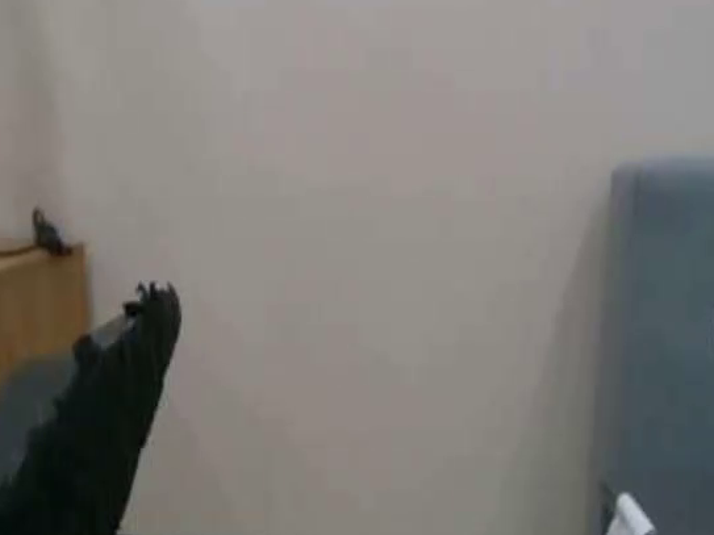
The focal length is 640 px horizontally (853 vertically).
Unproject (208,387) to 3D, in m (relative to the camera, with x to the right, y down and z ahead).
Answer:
(-0.250, 0.153, 1.086)

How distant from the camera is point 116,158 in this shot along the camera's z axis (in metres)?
1.067

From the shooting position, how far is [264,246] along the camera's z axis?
105.2 cm

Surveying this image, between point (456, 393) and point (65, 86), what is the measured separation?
740 millimetres

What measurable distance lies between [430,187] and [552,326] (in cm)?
26.0

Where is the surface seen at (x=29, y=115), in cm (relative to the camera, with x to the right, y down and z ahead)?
(-53.3, -18.6, 107.7)

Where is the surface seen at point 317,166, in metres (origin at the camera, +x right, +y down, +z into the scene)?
(-0.061, -0.120, 1.029)

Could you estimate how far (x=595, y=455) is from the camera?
37.64 inches

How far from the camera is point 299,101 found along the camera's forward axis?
102.2 centimetres

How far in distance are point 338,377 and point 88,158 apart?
1.608ft

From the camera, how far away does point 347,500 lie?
1079 mm

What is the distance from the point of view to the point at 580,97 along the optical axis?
968 mm

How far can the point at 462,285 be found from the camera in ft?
3.349

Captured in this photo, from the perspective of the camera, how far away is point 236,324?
107.0cm

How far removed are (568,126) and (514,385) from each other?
1.051 ft

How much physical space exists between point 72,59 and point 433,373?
0.696 m

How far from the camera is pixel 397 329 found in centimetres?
104.0

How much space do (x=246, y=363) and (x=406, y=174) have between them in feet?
1.171
